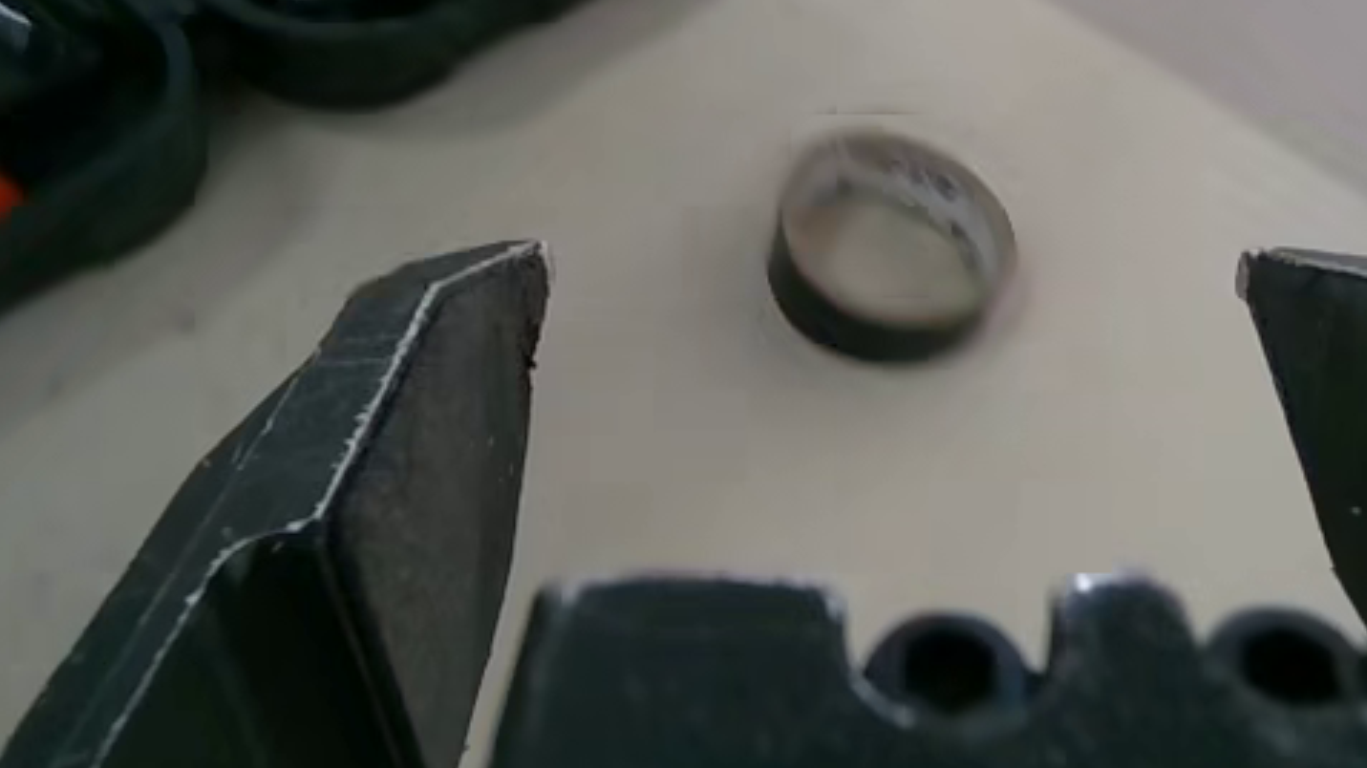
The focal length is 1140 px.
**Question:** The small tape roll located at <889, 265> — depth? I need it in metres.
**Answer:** 0.237 metres

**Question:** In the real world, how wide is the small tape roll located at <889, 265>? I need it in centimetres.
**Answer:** 4.8 centimetres

